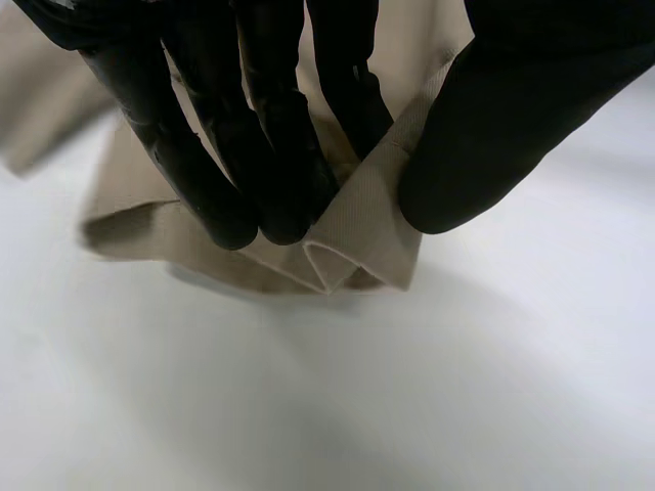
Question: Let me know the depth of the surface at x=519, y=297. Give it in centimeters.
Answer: Around 21.7 centimeters.

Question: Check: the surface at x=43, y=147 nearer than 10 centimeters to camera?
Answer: No.

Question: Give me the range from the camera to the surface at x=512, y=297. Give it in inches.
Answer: Its depth is about 8.5 inches.

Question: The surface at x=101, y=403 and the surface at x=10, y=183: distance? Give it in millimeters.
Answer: Roughly 170 millimeters in a straight line.

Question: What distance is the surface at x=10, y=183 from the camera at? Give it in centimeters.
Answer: The depth is 27.2 centimeters.

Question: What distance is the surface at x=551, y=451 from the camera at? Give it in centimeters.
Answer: 19.1 centimeters.

